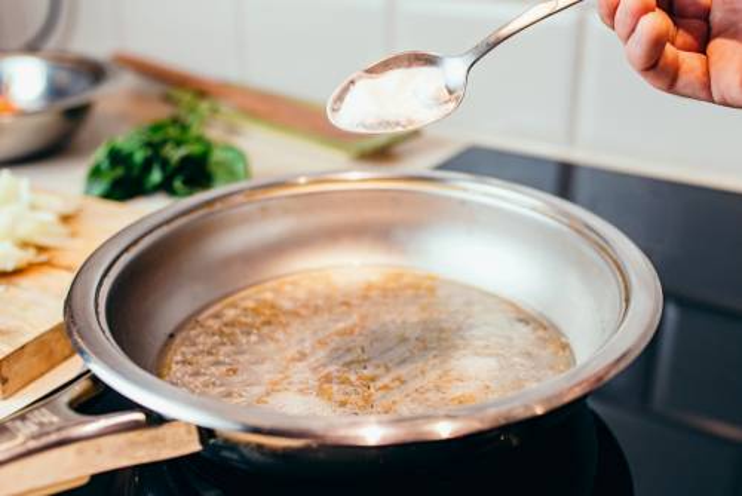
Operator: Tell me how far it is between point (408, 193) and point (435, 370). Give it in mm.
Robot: 109 mm
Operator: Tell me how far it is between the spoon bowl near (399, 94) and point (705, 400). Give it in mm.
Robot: 172 mm
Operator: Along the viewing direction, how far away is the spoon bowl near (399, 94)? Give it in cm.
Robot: 55 cm
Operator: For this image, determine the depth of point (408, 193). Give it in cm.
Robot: 61 cm
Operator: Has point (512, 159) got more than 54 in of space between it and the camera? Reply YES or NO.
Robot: NO
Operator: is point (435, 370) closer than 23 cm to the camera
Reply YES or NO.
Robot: NO
